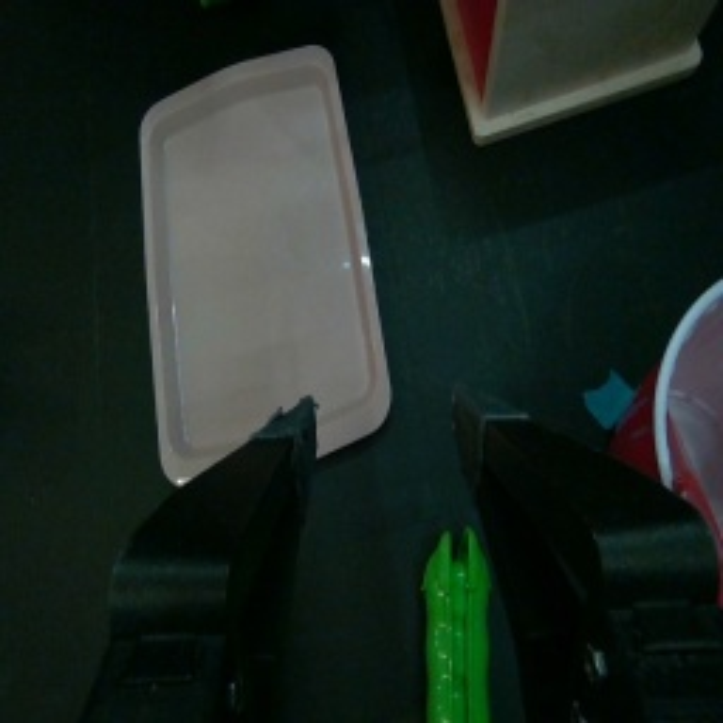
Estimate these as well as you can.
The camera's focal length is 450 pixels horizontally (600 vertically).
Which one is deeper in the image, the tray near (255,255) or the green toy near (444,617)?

the tray

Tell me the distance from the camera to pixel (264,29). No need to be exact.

about 33 cm

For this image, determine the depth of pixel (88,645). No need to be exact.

about 24 cm

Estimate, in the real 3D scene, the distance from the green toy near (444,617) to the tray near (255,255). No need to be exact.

about 19 cm

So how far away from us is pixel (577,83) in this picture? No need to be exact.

about 28 cm

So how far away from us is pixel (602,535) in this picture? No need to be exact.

about 7 cm

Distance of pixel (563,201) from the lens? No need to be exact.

about 27 cm

